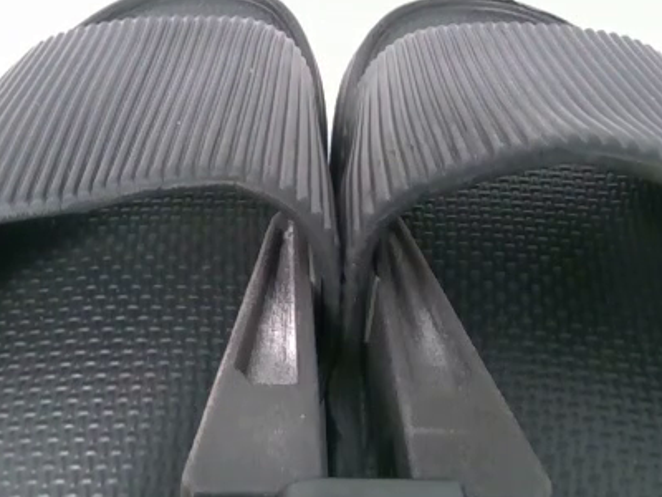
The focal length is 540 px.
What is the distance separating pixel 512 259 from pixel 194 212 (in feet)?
0.22

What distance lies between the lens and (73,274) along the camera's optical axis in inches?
4.33

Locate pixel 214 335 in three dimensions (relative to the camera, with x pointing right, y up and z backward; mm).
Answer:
(-23, -17, -103)

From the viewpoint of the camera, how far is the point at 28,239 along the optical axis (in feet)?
0.37

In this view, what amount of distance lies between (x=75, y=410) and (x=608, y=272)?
0.11 m

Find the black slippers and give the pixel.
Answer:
[167,149]

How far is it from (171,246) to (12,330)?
0.04 metres

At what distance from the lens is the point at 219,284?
0.11 meters

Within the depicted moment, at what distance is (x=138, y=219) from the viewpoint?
11.5 centimetres

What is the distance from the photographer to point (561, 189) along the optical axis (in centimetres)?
12.0

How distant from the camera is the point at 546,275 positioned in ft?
0.38

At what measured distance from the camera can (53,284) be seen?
10.9cm

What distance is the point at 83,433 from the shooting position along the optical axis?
0.09 metres

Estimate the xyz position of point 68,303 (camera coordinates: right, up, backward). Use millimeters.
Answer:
(-54, -11, -107)
